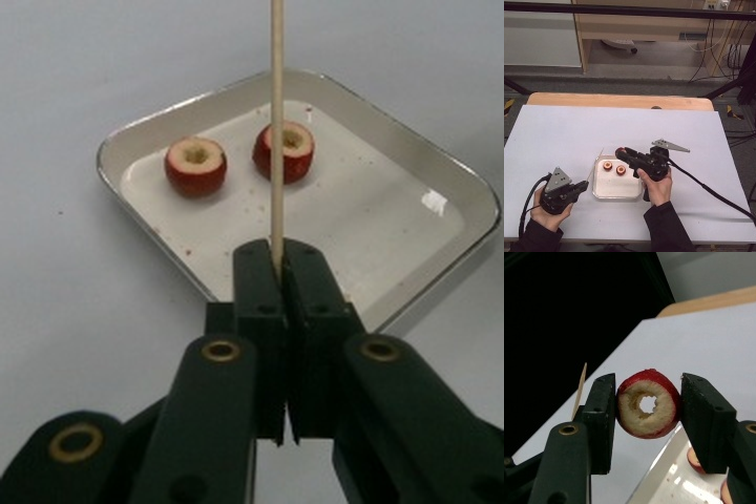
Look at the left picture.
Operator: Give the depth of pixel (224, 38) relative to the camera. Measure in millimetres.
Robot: Approximately 321 millimetres.
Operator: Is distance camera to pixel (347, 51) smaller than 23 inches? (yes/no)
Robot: Yes.
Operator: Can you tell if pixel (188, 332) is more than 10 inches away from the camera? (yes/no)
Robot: No.
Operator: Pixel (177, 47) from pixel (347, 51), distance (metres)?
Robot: Approximately 0.122 metres.
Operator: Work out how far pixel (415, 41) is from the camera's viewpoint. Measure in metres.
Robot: Approximately 0.355 metres.
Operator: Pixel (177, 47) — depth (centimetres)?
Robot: Approximately 30.6 centimetres.
